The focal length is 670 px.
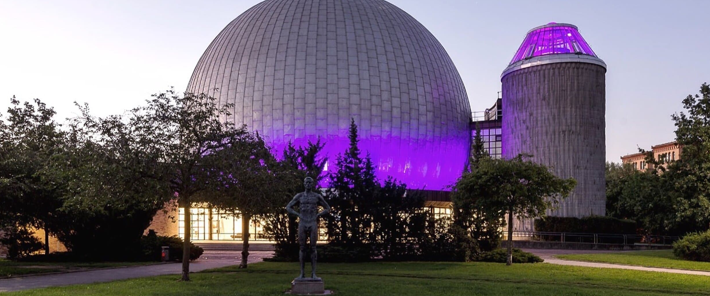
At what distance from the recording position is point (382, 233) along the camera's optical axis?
31544 millimetres

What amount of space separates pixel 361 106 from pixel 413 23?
13.6 metres

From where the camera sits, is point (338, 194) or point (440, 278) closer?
point (440, 278)

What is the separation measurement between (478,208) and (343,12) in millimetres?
32815

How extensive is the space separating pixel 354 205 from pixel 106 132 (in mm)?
14249

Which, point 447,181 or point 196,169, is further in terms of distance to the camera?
point 447,181

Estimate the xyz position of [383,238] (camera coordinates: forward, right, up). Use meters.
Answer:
(31.43, 1.35, -4.24)

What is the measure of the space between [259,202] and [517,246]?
27.5 meters

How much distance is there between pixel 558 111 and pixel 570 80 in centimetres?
260

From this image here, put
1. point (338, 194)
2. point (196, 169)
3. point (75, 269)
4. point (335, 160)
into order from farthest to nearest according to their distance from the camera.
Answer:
1. point (335, 160)
2. point (338, 194)
3. point (75, 269)
4. point (196, 169)

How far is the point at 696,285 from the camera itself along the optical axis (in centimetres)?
1958

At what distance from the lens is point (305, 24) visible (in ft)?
184

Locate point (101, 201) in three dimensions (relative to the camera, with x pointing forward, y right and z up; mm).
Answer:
(20212, -7626, -1603)

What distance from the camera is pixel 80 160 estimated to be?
19526 millimetres

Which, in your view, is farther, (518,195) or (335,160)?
(335,160)

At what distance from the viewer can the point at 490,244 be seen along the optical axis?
105 feet

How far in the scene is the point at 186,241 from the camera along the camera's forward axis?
2129 cm

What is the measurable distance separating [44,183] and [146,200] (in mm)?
7000

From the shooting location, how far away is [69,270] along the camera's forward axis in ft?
85.1

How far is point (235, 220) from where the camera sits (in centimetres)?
5073

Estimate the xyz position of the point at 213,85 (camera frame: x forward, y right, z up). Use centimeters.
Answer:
(5549, -1170, 514)

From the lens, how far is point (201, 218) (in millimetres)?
51232

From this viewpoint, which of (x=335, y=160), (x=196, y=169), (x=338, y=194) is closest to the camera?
(x=196, y=169)
